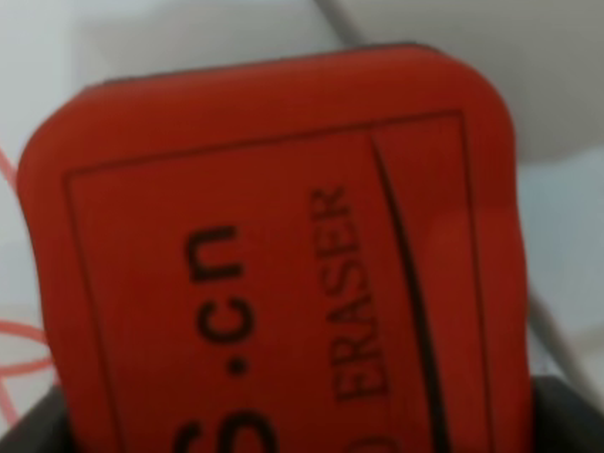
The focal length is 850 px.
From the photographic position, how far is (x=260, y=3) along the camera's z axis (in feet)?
0.471

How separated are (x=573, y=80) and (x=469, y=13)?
0.071ft

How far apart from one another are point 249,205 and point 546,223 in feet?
0.271

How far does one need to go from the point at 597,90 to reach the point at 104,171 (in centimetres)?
9.7

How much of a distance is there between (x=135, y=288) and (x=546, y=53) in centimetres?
9.0

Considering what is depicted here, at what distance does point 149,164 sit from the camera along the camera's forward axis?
8.7cm

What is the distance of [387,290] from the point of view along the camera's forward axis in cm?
9.2

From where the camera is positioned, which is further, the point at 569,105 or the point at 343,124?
the point at 569,105

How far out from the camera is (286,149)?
8.8 cm

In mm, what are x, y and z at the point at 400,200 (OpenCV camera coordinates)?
(10, -3, 91)

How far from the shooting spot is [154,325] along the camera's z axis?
90 millimetres

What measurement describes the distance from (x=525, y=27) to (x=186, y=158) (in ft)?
0.266

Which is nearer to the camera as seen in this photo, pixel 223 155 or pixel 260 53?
pixel 223 155

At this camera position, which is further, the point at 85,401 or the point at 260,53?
the point at 260,53

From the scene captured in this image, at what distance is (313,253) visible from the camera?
0.091 metres

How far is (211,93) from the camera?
0.088 metres

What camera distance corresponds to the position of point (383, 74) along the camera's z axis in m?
0.089

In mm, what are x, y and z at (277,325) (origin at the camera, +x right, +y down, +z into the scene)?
(-3, 11, 91)

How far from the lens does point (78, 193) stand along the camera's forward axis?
0.285ft

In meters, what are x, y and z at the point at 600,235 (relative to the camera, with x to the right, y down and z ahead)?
(0.053, 0.001, 0.156)

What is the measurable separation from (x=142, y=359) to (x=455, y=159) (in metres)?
0.039
